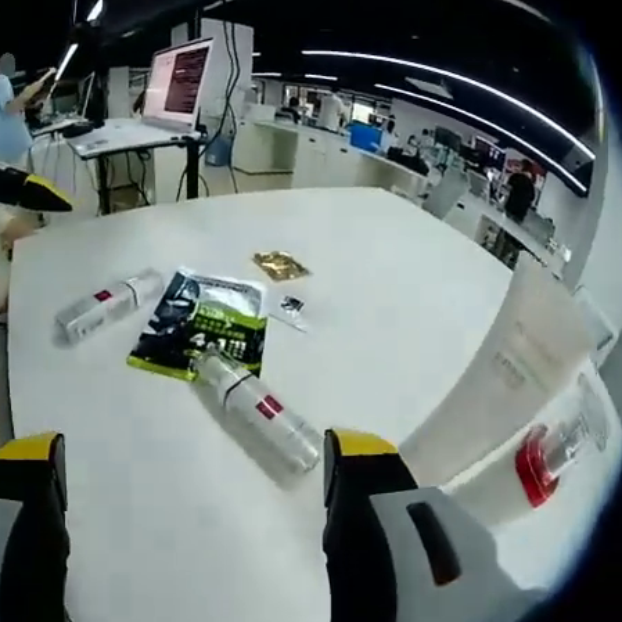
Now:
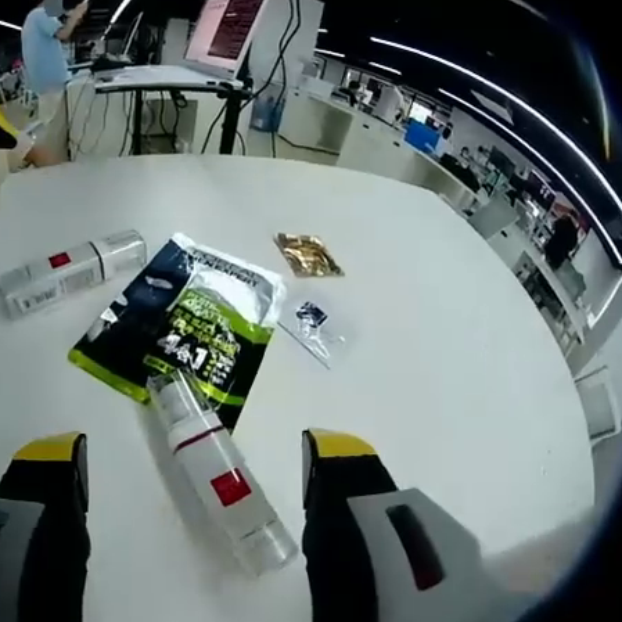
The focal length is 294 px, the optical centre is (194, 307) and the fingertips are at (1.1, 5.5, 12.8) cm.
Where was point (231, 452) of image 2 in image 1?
[262, 387]
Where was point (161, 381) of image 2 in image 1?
[203, 359]
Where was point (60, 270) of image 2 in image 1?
[106, 303]
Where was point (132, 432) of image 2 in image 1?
[188, 400]
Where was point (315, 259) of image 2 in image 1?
[286, 267]
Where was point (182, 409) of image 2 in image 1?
[222, 369]
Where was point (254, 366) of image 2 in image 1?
[260, 343]
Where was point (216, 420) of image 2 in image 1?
[247, 372]
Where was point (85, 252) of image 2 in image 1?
[120, 288]
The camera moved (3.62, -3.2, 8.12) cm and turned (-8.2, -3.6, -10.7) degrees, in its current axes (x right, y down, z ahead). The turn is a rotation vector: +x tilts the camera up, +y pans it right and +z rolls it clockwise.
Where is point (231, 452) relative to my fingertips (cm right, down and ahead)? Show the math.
Match in image 1: (262, 387)
Lens distortion: too large to triangulate
Depth by eye ≈ 13.0 cm
Right of the camera ≈ 1.8 cm
Down from the camera ≈ 7.1 cm
From the fingertips = (right, down, depth) − fingertips = (1.8, 7.1, 13.0) − (1.1, 5.5, 12.8) = (0.7, 1.6, 0.2) cm
Between the fingers? maybe
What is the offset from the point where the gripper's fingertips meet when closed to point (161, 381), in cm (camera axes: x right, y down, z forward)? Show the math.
Match in image 1: (203, 359)
Lens distortion: small
Without the rotation = (203, 359) rotated by (8.2, 3.6, 10.7) degrees = (215, 319)
Disparity in y = 319 − 381 = -62 px
Pixels from centre = 319 − 307 = 12 px
Depth = (focal length × move down − pixels from centre × move ahead) ÷ disparity = (294 × (-3.2) − 12 × 8.12) ÷ (-62) = (-940.8 − 97.44) ÷ (-62) = -1038.24 ÷ (-62) = 16.7 cm
Right of the camera ≈ -1.9 cm
Down from the camera ≈ 4.4 cm
From the fingertips = (right, down, depth) − fingertips = (-1.9, 4.4, 16.7) − (1.1, 5.5, 12.8) = (-3.0, -1.1, 3.9) cm
Between the fingers? no
